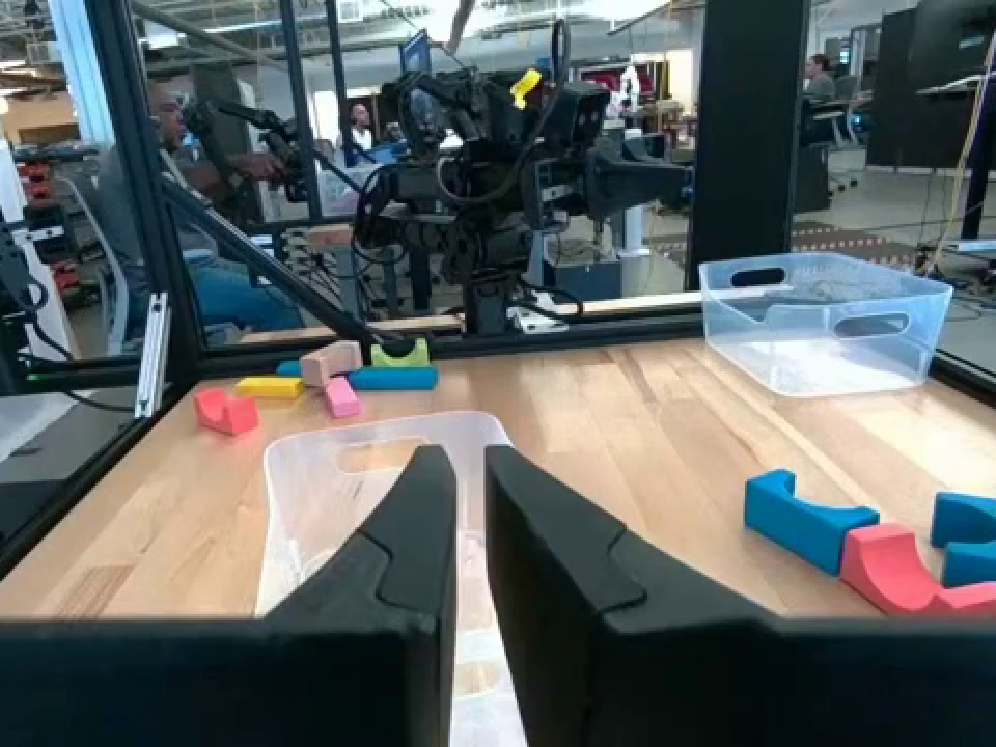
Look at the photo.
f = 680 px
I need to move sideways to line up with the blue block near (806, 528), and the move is 0.21 metres to the right.
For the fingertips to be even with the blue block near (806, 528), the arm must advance 0.22 metres.
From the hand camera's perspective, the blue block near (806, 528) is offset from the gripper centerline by 0.15 metres down.
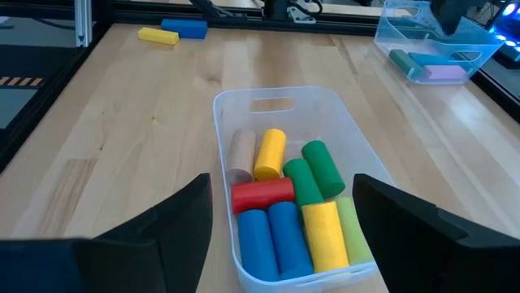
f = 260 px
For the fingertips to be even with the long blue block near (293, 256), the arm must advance 0.08 metres.
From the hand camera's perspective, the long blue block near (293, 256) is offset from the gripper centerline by 0.11 metres down.
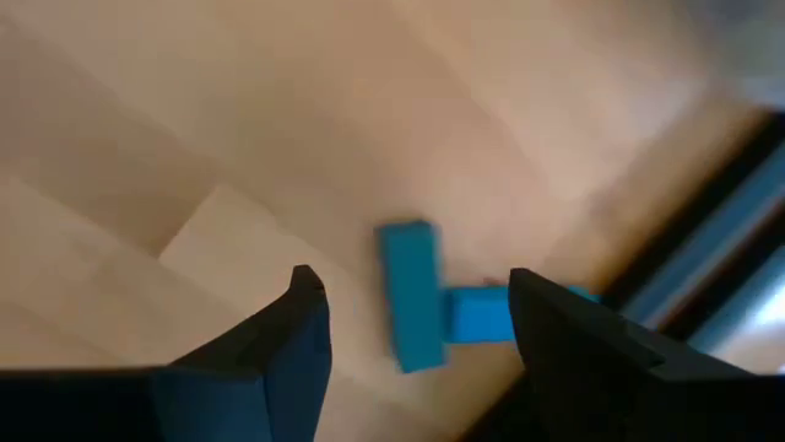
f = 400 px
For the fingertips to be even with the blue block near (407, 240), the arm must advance 0.07 metres.
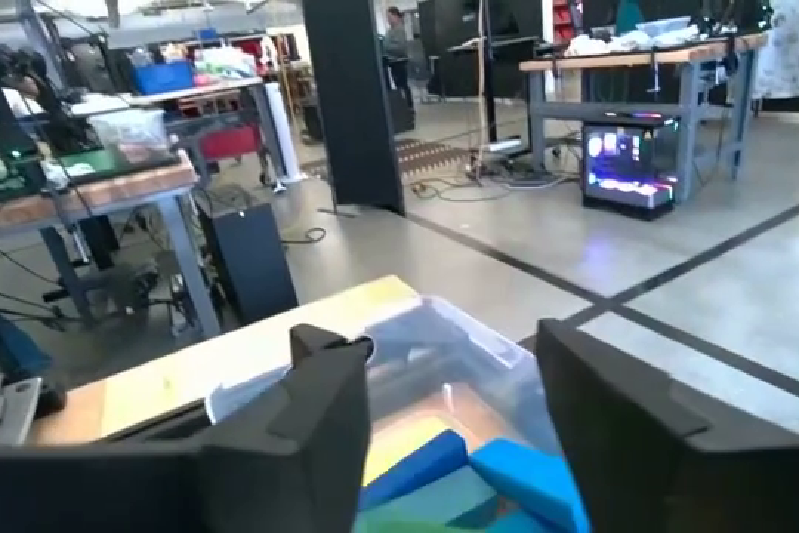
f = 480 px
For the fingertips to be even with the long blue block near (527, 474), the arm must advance 0.07 metres.
